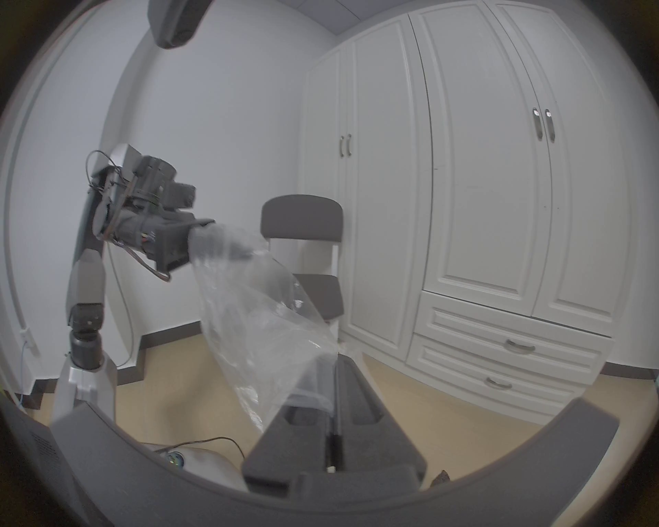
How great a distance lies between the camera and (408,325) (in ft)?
2.25

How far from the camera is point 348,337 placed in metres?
0.97

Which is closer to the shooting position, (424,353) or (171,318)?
(424,353)

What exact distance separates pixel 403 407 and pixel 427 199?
803mm

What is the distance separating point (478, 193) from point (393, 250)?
14.61 inches

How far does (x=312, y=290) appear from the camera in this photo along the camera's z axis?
24.83 inches

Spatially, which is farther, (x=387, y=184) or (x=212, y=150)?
(x=212, y=150)

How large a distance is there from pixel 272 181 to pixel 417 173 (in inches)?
32.30

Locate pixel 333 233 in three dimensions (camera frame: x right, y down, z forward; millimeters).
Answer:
(22, -139, 803)

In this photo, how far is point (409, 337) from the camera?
0.69 metres

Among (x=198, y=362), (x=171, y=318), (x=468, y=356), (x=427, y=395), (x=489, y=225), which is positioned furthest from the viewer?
(x=171, y=318)

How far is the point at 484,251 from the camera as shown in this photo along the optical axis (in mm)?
456

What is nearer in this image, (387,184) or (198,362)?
(387,184)

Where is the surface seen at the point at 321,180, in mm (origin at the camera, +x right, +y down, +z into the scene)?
(-43, -456, 916)

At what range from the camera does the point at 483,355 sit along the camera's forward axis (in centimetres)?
46.1

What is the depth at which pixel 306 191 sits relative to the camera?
3.319 feet

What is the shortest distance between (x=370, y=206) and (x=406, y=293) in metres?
0.40

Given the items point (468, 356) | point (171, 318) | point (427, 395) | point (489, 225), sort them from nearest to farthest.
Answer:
point (489, 225)
point (468, 356)
point (427, 395)
point (171, 318)

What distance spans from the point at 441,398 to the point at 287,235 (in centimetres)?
100.3

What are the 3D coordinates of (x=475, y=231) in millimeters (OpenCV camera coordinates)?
(468, -104, 467)

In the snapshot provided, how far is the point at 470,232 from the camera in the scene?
47.8 centimetres

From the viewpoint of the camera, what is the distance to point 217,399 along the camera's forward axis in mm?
545

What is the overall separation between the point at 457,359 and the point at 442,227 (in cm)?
50.4
